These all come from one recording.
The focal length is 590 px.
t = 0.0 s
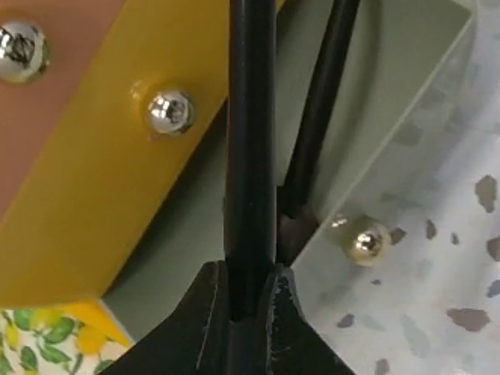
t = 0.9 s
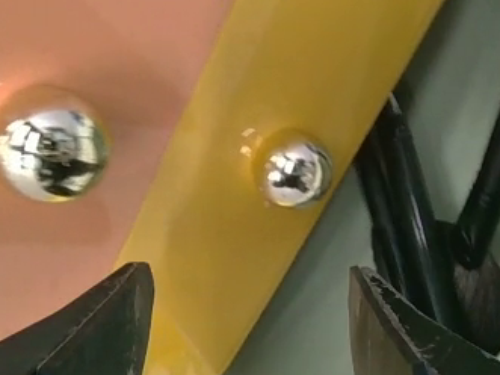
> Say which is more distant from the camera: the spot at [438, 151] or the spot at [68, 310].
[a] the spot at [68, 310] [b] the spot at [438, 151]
[b]
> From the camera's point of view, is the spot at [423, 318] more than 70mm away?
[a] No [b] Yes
[b]
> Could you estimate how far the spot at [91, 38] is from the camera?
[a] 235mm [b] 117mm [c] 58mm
[b]
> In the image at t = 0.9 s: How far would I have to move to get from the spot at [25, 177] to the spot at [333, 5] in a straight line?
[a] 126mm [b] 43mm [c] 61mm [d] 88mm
[d]
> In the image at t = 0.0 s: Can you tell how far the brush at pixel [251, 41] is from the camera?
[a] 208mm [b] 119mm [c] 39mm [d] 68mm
[b]
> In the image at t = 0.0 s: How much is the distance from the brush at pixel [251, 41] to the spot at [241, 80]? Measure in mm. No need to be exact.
8mm
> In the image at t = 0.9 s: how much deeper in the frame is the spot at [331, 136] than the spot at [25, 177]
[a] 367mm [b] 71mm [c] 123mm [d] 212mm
[b]
